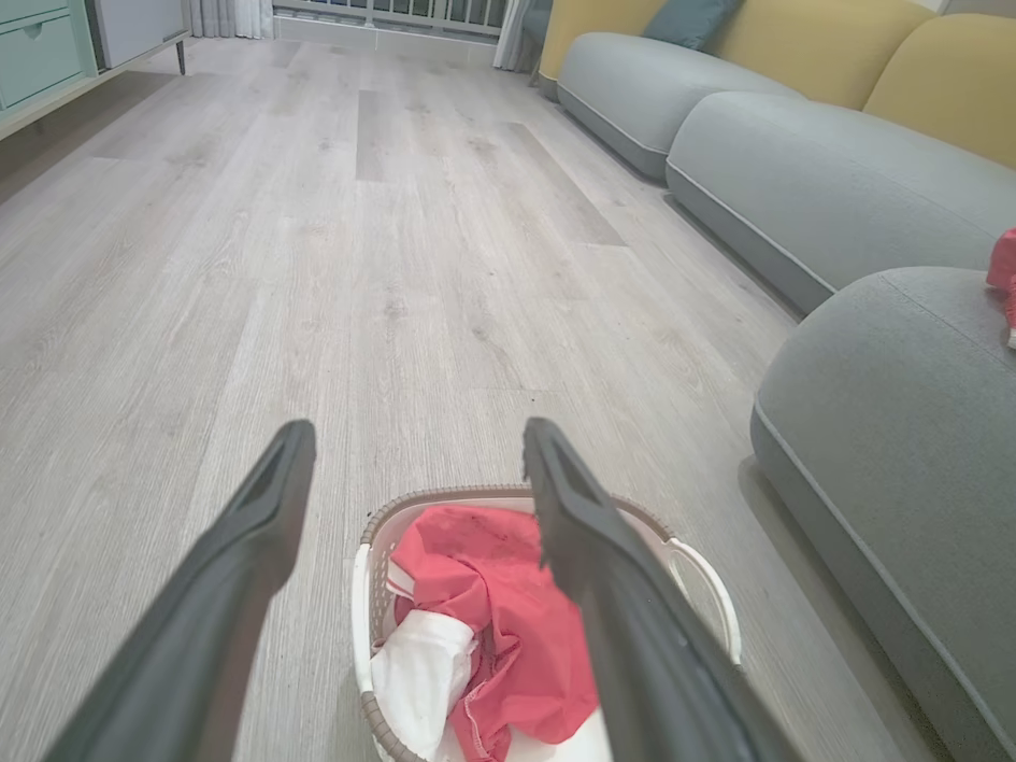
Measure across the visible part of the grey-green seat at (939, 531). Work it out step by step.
Real size ≈ 47.7 cm
Endpoints: (939, 268), (939, 731)
Apparent size = 731 - 268 = 463 px
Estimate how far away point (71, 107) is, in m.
1.837
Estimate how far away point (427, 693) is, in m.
0.437
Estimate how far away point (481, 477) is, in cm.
73.3
